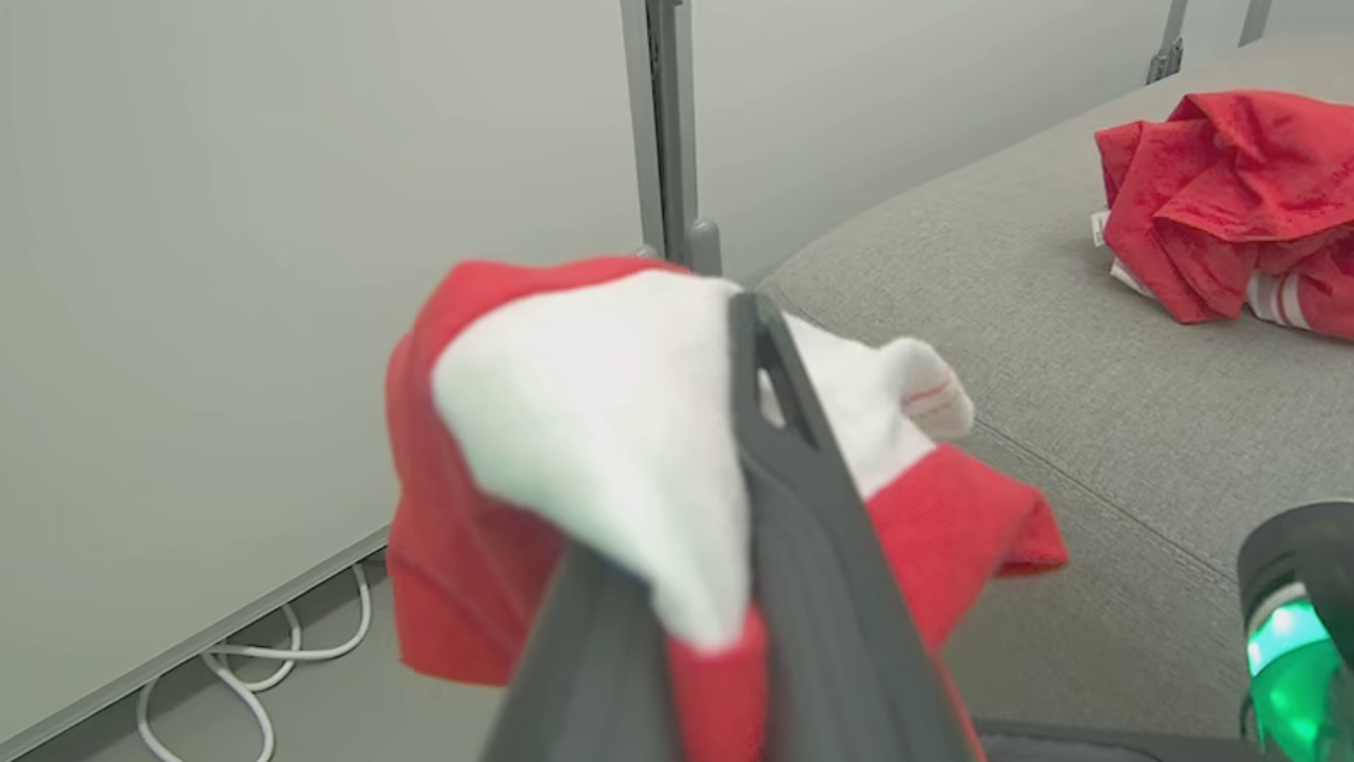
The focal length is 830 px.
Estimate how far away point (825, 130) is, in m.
0.948
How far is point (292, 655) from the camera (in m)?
0.706
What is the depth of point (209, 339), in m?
0.572
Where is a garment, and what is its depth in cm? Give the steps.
Location: (1269, 192)
Edges: (1253, 309), (1277, 93)
Apparent span = sqrt((1277 - 1253)^2 + (309 - 93)^2) = 217 px
True span: about 12.1 cm
Depth = focal length * true span / apparent span = 830 * 12.1 / 217 = 46.3 cm
